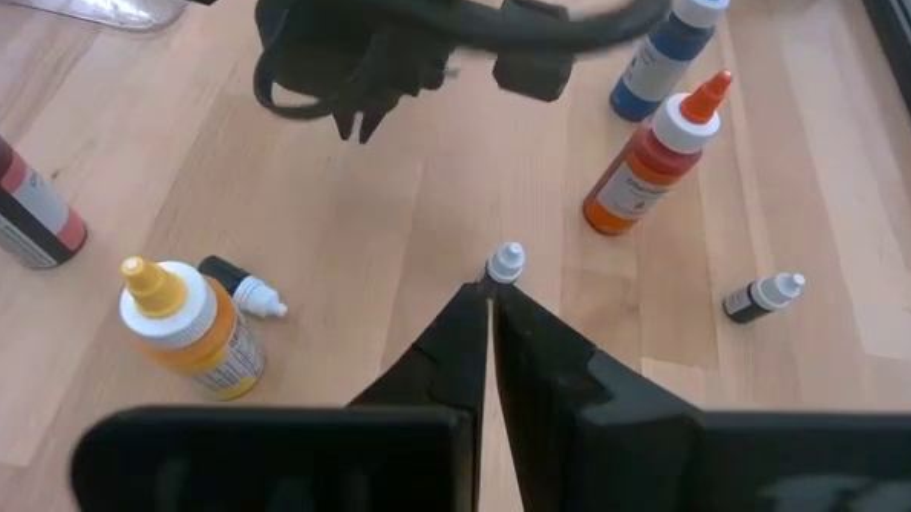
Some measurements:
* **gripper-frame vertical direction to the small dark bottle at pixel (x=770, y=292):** down
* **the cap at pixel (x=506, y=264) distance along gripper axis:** 13.3 cm
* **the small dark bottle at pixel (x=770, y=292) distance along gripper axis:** 14.3 cm
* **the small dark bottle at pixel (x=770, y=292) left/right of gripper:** right
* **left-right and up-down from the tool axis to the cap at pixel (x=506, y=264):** right by 2.5 cm, down by 4.7 cm
